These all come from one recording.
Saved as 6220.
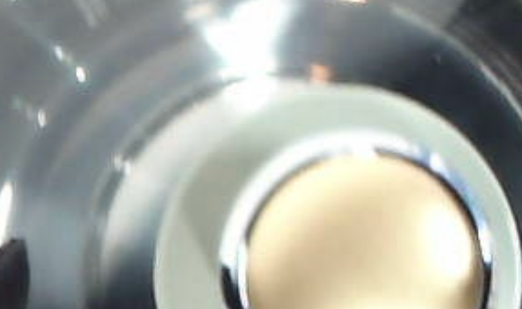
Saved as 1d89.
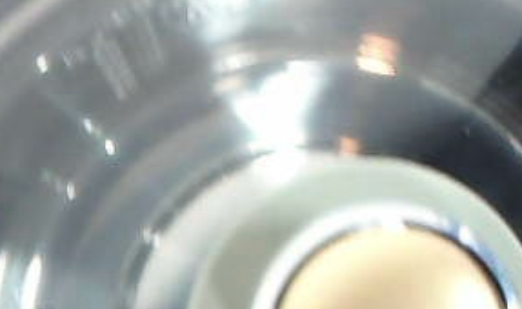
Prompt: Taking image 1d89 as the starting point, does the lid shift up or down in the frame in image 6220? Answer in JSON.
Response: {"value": "up"}

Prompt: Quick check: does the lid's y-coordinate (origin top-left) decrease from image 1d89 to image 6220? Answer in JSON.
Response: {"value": "yes"}

